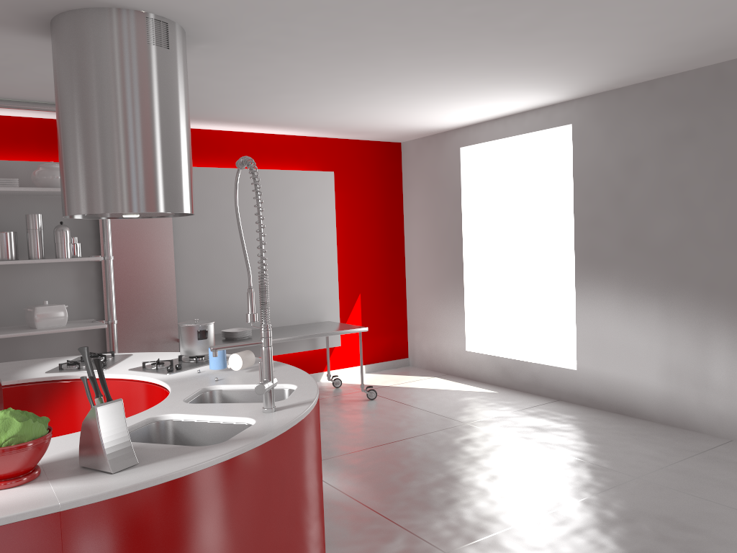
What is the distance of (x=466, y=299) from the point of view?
665cm

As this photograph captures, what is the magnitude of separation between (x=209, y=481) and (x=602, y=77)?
411 centimetres

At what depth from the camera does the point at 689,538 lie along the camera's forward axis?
120 inches

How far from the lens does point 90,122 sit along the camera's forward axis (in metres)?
2.99

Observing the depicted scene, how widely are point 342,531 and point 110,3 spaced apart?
2.78 m

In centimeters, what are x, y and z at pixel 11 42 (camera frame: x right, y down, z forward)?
(-190, -125, 340)

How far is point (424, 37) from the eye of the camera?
11.7ft

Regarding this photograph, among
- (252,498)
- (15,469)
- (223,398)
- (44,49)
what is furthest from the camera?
(44,49)

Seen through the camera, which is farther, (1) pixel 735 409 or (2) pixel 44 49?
(1) pixel 735 409

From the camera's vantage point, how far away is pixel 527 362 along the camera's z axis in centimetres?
597

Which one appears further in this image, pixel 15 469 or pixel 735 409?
pixel 735 409

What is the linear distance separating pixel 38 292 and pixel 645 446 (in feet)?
15.4

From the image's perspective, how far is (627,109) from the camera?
4.95 m

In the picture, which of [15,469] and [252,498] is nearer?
[15,469]

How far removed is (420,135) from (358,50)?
319 centimetres

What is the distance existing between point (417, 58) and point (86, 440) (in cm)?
308

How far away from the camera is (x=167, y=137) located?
3125mm

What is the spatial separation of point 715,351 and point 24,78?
500 centimetres

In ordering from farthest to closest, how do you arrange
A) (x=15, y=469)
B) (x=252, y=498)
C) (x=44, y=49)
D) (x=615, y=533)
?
(x=44, y=49) > (x=615, y=533) > (x=252, y=498) > (x=15, y=469)

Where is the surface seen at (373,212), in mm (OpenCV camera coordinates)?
(61, -725, 7186)

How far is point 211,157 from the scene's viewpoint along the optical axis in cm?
613

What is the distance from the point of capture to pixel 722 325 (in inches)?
175

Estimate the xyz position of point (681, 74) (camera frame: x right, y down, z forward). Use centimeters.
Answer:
(225, -145, 457)
